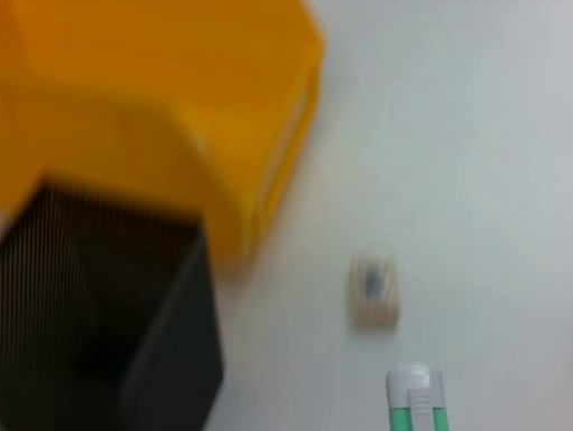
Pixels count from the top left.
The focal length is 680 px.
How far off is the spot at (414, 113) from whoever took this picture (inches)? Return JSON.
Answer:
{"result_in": 18.1}
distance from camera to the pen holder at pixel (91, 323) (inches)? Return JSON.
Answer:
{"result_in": 12.6}
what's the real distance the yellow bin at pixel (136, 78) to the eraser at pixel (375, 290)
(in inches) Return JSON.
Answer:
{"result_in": 8.7}
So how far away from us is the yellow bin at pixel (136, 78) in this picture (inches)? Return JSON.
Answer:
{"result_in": 17.9}
